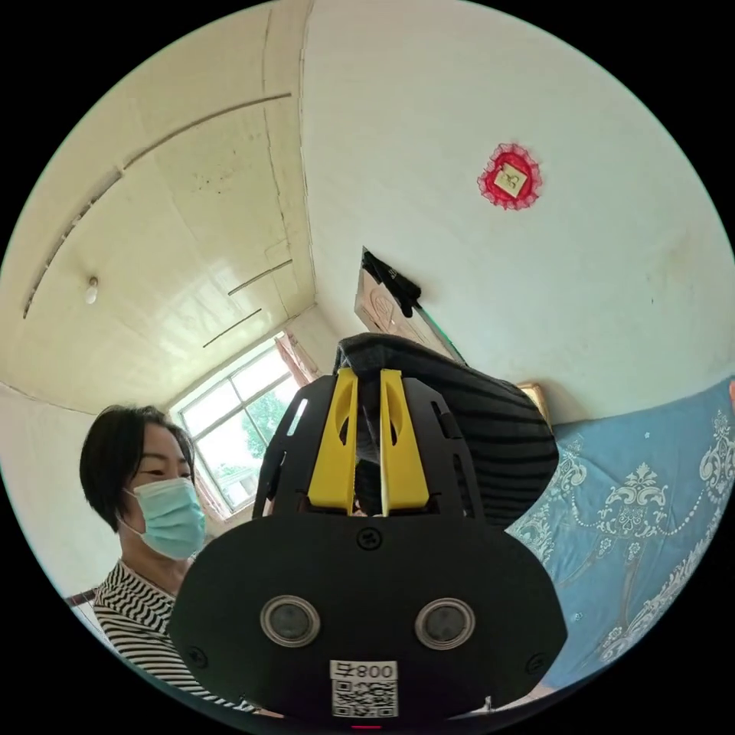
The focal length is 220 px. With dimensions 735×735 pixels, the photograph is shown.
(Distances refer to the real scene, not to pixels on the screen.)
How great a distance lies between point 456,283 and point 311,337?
305.2 cm

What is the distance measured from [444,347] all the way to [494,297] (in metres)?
0.59

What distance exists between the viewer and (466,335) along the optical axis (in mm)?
1158

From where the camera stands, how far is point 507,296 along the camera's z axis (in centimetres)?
79.0

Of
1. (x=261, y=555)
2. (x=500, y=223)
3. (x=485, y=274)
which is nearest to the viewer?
(x=261, y=555)

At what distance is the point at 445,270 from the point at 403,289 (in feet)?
1.47

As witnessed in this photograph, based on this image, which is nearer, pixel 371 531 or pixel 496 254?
pixel 371 531

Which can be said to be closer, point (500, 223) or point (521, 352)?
point (500, 223)

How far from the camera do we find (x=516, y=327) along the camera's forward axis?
829 mm

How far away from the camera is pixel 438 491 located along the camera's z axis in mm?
61

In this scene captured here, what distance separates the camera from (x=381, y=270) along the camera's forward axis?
1.49 meters

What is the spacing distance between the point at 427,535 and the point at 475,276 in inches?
43.07

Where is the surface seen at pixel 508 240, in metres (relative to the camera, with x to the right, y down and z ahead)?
(0.551, -0.519, 0.627)

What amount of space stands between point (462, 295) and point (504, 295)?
0.836 feet

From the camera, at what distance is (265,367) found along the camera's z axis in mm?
4088

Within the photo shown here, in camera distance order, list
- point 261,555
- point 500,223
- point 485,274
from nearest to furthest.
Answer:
point 261,555 → point 500,223 → point 485,274

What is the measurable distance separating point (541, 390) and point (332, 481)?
1.18m

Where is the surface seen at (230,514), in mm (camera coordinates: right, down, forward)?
(-2857, 2920, 3456)

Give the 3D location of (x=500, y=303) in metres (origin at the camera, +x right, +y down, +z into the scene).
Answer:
(0.612, -0.328, 0.841)

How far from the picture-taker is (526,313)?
2.454ft

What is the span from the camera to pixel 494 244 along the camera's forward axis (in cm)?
69.3

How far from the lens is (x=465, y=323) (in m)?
1.11

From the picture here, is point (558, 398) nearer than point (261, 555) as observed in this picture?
No
